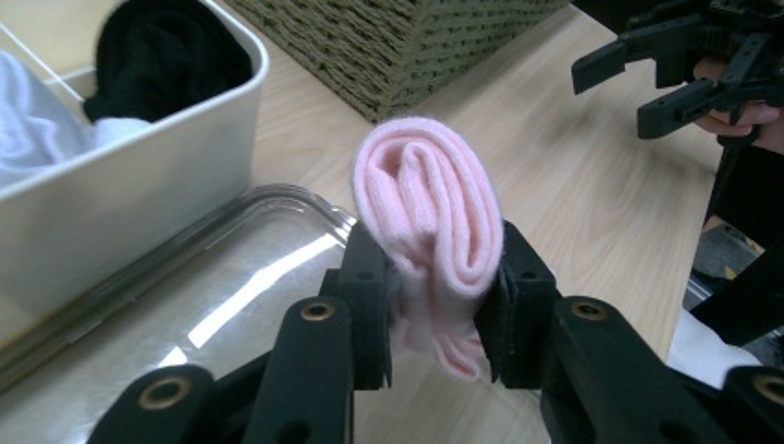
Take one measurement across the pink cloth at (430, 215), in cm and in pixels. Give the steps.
Physical span ≈ 6.4 cm
Endpoints: (406, 119), (471, 380)
Apparent span = √((471 − 406)² + (380 − 119)²) = 269 px
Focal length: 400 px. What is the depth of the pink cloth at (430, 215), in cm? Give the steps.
Depth = focal length × physical span ÷ apparent span = 400 × 6.4 ÷ 269 = 9.5 cm
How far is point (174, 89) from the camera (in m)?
0.148
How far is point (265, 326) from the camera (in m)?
0.179
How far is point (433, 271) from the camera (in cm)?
8.7
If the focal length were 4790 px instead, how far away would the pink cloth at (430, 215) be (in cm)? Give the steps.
Depth = focal length × physical span ÷ apparent span = 4790 × 6.4 ÷ 269 = 114.0 cm
